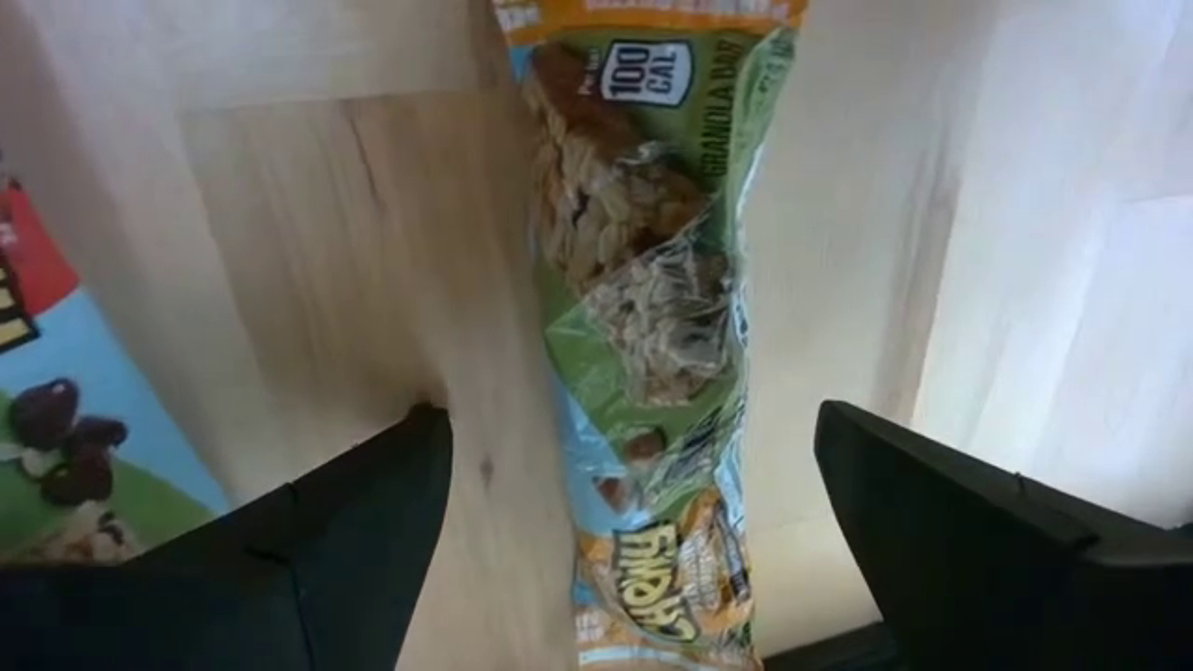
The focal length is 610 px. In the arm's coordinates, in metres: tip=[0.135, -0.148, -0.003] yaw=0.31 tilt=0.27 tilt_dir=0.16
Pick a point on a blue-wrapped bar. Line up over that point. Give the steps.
Blue-wrapped bar: at (54, 429)
Going straight down, the gripper lands at: (653, 438)
Error right in the picture ≈ -0.081 m
Error up in the picture ≈ 0.021 m
Picture right, in the arm's axes = (cos(yaw), sin(yaw)) = (cos(0.31), sin(0.31)) = (0.952, 0.305)
Picture up, in the arm's axes = (-sin(yaw), cos(yaw)) = (-0.305, 0.952)
Move = error right × picture right + error up × picture up = -0.081 × (0.952, 0.305) + 0.021 × (-0.305, 0.952) = (-0.084, -0.005) m
Goal = tip + move = (0.135, -0.148) + (-0.084, -0.005) = (0.051, -0.153) m
Length of the move = √((-0.084)² + (-0.005)²) = 0.084 m
Lined up to begin with (within 0.02 m)? 0.084 ≥ 0.02, so no
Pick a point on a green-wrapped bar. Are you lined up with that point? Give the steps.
Green-wrapped bar: at (642, 319)
Going straight down, the gripper lands at: (653, 438)
Error right in the picture ≈ -0.007 m
Error up in the picture ≈ 0.027 m
Picture right, in the arm's axes = (cos(yaw), sin(yaw)) = (cos(0.31), sin(0.31)) = (0.952, 0.305)
Picture up, in the arm's axes = (-sin(yaw), cos(yaw)) = (-0.305, 0.952)
Move = error right × picture right + error up × picture up = -0.007 × (0.952, 0.305) + 0.027 × (-0.305, 0.952) = (-0.015, 0.024) m
Goal = tip + move = (0.135, -0.148) + (-0.015, 0.024) = (0.120, -0.124) m
Length of the move = √((-0.015)² + 0.024²) = 0.028 m
Lined up (within 0.02 m)? 0.028 ≥ 0.02, so no
